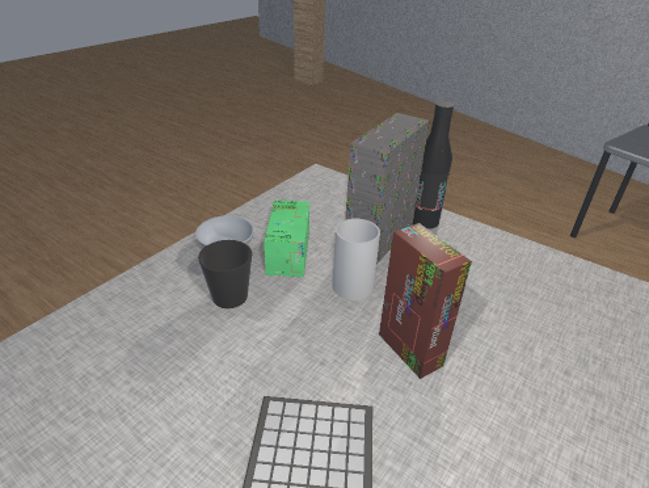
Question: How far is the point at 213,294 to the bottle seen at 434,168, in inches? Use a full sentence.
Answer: A straight line from the point at 213,294 to the bottle seen at 434,168 would be 16.9 inches long.

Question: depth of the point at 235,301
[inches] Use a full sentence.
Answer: Looking through the camera, the point at 235,301 is about 27.0 inches away.

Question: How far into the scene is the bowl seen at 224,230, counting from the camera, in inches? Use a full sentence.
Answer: From the viewpoint of this photo, the bowl seen at 224,230 is 33.3 inches away.

